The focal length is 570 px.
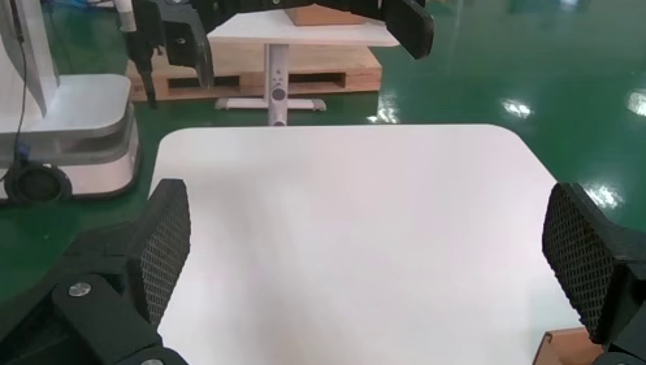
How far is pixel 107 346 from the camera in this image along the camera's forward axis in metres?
0.09

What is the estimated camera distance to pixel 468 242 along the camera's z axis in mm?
625

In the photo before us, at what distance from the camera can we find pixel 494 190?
0.69 metres

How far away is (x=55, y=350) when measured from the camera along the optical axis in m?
0.10

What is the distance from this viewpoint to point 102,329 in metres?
0.09
